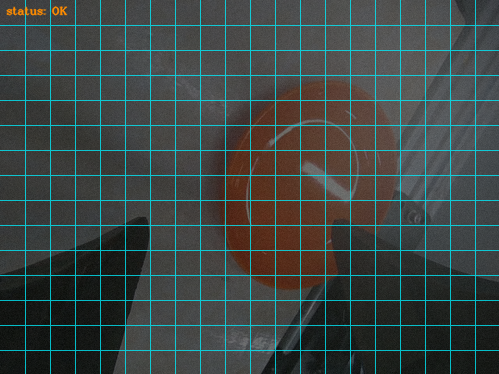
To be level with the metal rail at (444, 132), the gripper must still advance 14 cm.
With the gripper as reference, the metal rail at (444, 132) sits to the right.
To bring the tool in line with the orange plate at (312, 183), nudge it right.
